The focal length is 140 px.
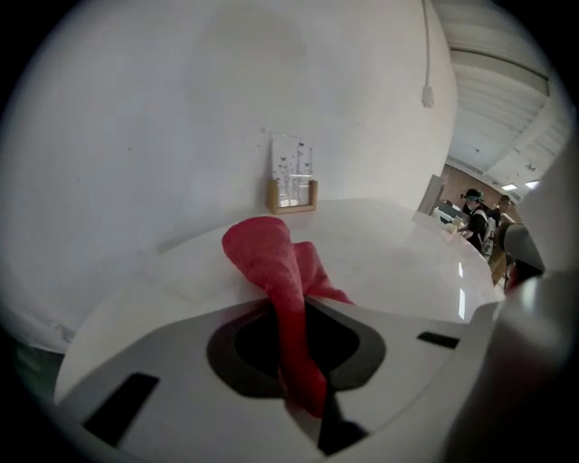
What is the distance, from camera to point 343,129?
10.19 inches

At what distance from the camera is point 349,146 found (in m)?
0.293

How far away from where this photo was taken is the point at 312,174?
28.7 cm

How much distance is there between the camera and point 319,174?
29.8 centimetres

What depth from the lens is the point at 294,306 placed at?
0.274ft

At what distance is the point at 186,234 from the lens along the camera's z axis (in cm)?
21.4

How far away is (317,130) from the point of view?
235 millimetres

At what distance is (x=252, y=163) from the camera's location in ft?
0.698

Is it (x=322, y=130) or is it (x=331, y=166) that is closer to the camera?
(x=322, y=130)

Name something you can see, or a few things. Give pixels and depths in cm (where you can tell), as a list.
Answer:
- table [398, 245]
- cloth [272, 258]: 10.0 cm

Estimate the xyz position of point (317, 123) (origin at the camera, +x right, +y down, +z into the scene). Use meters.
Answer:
(0.052, -0.215, 0.224)

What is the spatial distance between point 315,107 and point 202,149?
0.704ft

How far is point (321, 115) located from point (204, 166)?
0.236 meters

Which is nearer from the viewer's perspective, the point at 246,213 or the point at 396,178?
the point at 246,213

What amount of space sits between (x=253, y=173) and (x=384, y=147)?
43.8 cm

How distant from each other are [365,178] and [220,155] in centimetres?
41.3

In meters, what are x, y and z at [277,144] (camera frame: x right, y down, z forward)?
(-0.023, -0.155, 0.214)

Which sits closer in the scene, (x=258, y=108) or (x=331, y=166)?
(x=258, y=108)
